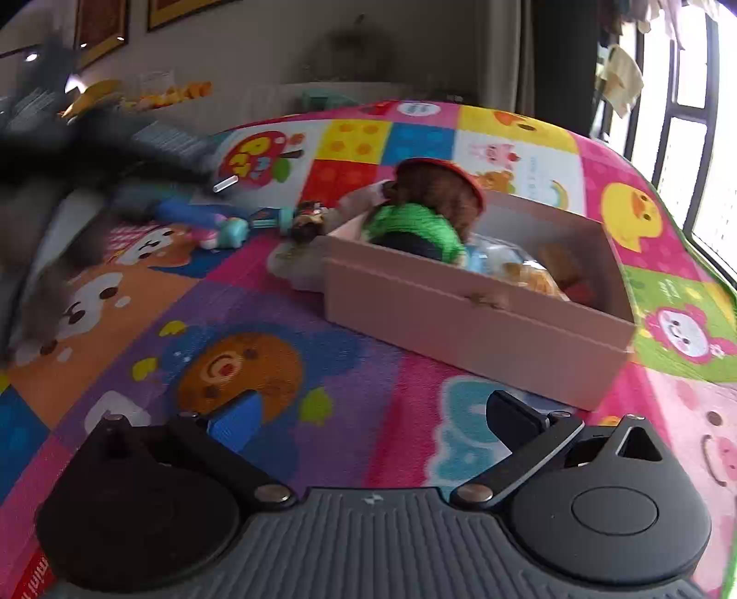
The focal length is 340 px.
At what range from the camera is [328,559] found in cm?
4.2

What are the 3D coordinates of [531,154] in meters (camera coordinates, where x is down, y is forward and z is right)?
(-0.234, 0.435, 0.235)

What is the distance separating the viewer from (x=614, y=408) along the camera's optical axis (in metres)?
0.185

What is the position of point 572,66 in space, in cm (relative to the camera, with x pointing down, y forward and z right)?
(-74.1, 70.4, 60.0)

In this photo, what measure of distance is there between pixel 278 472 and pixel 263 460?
11 millimetres

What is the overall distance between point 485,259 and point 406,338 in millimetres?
78

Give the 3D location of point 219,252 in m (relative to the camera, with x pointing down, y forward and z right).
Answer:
(-0.064, 0.341, -0.165)

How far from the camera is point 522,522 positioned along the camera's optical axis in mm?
48

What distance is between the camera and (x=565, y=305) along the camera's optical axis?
163mm

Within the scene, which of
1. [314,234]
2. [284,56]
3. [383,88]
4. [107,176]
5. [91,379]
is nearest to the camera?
[107,176]

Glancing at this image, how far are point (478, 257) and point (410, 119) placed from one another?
0.368 m

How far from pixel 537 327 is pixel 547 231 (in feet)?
0.607

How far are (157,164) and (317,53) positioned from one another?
1.290 meters

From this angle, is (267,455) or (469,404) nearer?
(267,455)

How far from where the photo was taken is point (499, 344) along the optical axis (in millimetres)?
193

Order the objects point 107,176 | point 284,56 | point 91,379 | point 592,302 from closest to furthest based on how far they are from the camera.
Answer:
point 107,176 < point 91,379 < point 592,302 < point 284,56

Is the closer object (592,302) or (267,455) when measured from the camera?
(267,455)

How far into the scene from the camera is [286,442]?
0.170 m

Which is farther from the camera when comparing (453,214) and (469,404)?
(453,214)

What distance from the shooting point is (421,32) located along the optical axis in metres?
0.987

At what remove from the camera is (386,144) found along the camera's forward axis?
46.7cm

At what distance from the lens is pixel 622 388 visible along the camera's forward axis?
7.90 inches

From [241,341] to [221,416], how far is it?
148mm
